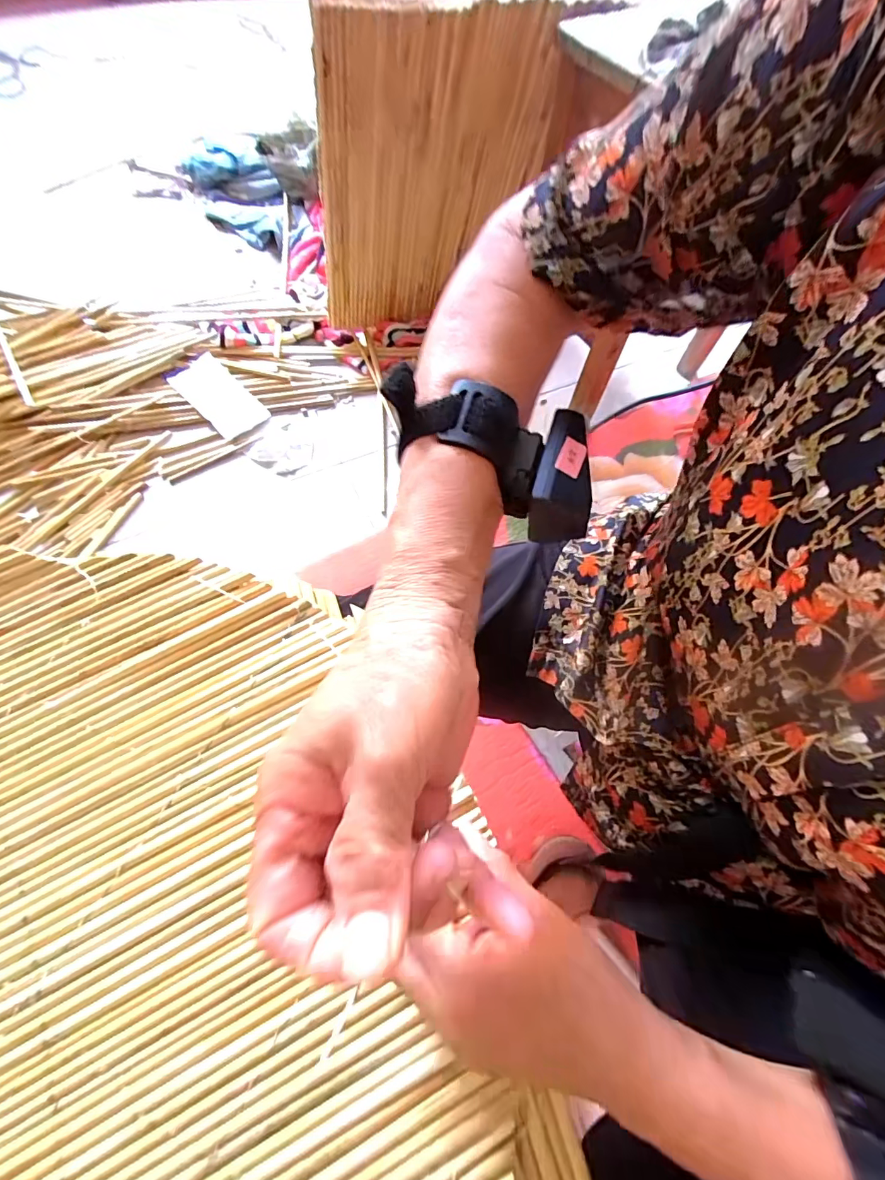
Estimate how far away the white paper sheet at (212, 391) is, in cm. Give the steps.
Edges: (190, 363), (255, 429)
Actual size ≈ 16.7 cm
Size in pixels = √((255 - 190)² + (429 - 363)²) = 93 px
Focal length ≈ 470 px
Distance = focal length × actual size / size in pixels = 470 × 16.7 / 93 = 84.4 cm
